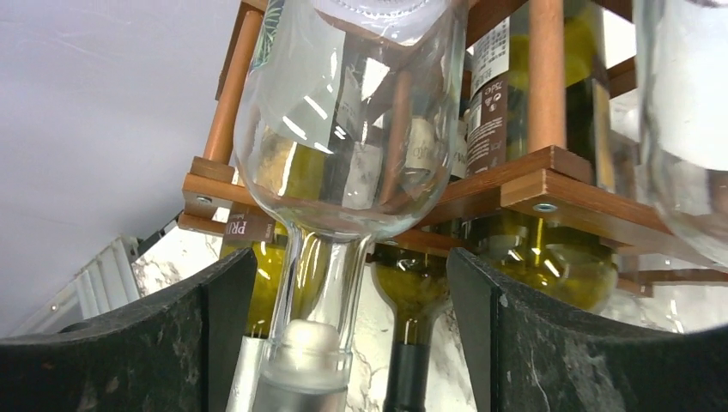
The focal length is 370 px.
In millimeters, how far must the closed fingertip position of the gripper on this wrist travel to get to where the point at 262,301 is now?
97

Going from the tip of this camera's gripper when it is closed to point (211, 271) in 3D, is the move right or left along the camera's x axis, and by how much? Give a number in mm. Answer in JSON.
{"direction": "left", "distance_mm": 42}

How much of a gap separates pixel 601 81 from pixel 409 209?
0.136 meters

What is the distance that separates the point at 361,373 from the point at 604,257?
9.95 inches

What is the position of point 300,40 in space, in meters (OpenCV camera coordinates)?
(-0.022, -0.058, 0.127)

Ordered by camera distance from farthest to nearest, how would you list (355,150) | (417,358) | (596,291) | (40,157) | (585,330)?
1. (40,157)
2. (417,358)
3. (596,291)
4. (355,150)
5. (585,330)

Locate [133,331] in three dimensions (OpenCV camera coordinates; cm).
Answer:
(-4.5, 2.4, 7.2)

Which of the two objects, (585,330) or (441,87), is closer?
(585,330)

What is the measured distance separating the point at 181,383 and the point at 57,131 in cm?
42.1

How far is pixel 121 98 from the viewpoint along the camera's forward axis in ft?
1.289

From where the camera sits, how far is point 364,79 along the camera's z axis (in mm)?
127

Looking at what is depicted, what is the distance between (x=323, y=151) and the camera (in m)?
0.123

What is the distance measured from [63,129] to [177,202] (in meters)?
0.175

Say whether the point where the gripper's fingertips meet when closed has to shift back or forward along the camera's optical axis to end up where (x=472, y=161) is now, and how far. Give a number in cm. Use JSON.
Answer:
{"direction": "forward", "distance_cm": 5.1}

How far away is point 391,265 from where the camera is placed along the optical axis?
0.882ft

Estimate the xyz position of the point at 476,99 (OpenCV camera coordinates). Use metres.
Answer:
(0.063, -0.062, 0.213)

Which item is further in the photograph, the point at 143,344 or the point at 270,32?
the point at 270,32

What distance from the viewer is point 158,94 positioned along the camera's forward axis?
16.21 inches

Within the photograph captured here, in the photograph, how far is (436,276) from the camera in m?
0.260

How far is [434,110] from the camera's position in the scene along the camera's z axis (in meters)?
0.137

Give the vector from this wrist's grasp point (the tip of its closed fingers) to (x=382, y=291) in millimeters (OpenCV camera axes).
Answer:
(17, 43, 129)

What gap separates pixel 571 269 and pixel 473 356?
79mm

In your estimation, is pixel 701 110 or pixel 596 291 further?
pixel 596 291

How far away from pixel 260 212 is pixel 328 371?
107mm

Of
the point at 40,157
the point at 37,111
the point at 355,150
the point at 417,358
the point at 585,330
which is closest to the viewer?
the point at 585,330

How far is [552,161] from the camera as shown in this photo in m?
0.120

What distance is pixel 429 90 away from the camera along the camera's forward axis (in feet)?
0.448
